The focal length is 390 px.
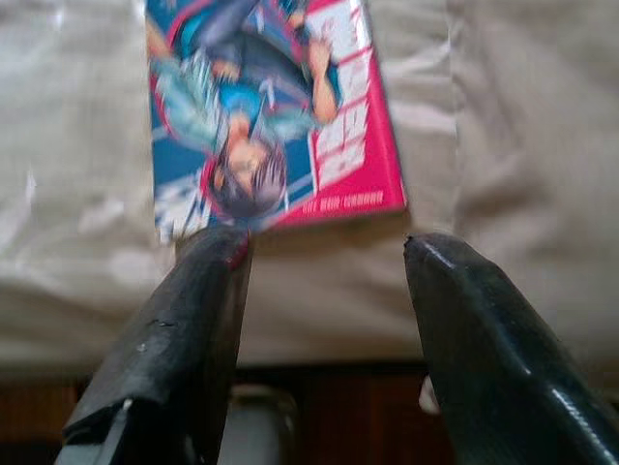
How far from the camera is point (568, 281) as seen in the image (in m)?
0.149

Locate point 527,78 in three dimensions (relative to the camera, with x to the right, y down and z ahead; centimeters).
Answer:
(9.7, -6.6, 16.7)

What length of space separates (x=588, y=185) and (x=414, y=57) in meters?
0.147

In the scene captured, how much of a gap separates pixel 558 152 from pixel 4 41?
0.352 meters

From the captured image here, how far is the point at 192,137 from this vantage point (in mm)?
232

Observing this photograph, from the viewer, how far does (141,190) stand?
0.242 metres

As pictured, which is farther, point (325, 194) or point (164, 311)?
point (325, 194)

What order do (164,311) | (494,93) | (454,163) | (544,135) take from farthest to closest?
1. (454,163)
2. (494,93)
3. (544,135)
4. (164,311)

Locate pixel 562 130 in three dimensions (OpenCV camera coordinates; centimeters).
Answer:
(10.2, -4.0, 15.2)

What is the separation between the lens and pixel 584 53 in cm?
14.9

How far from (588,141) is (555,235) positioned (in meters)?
0.038

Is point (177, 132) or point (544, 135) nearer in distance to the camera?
point (544, 135)

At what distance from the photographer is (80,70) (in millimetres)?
265

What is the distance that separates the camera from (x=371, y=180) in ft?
0.749

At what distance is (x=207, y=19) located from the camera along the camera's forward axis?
252 mm

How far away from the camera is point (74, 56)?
26.7 centimetres

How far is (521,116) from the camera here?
0.555 ft

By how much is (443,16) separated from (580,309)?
0.197 metres

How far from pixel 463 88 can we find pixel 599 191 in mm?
103

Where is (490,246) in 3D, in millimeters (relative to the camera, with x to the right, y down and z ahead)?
(87, 8, 181)

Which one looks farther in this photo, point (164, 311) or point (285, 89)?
point (285, 89)

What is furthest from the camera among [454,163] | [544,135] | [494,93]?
[454,163]

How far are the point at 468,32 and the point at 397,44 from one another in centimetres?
5.5
